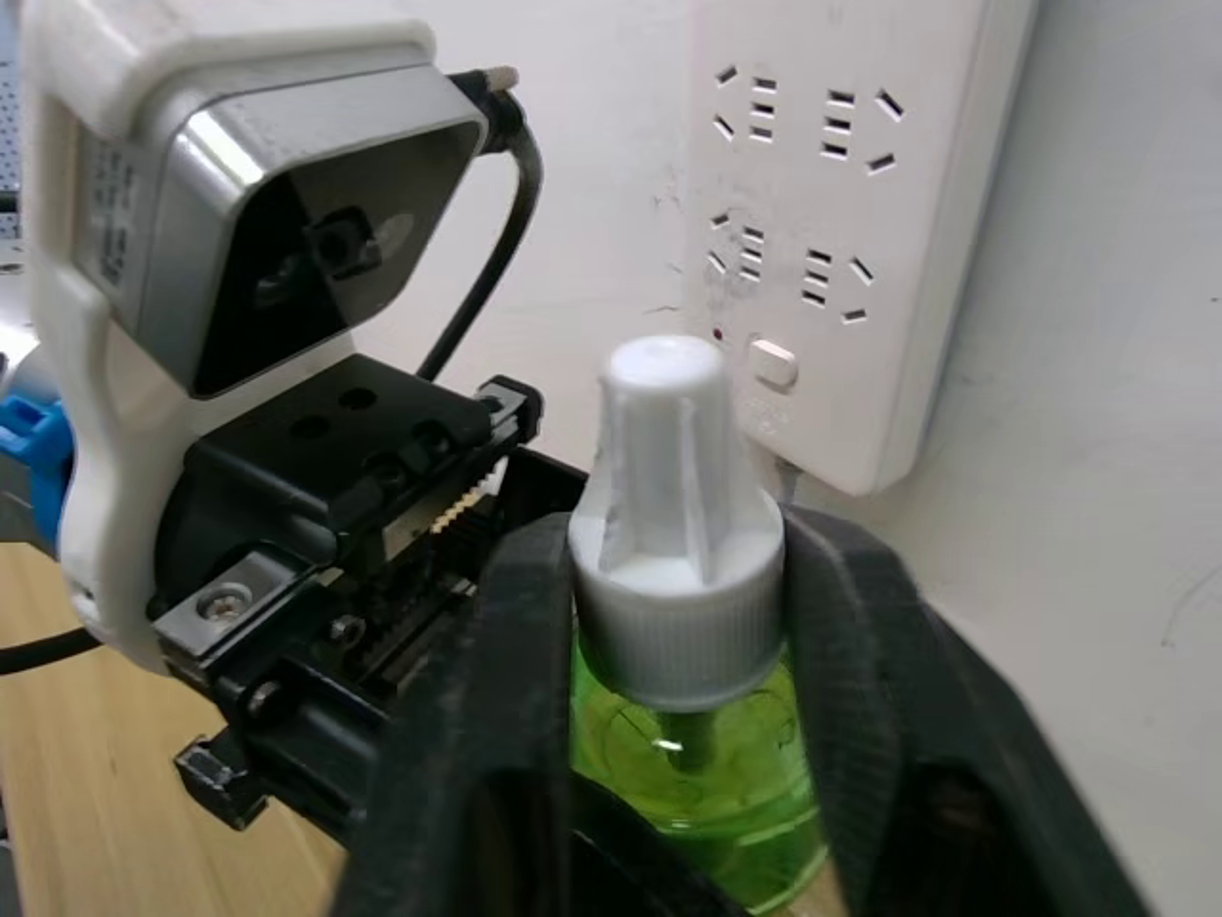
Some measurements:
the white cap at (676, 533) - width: 1.0 inches.
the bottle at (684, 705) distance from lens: 3.5 inches.
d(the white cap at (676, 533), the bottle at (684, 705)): 0.9 inches.
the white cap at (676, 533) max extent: 1.7 inches.
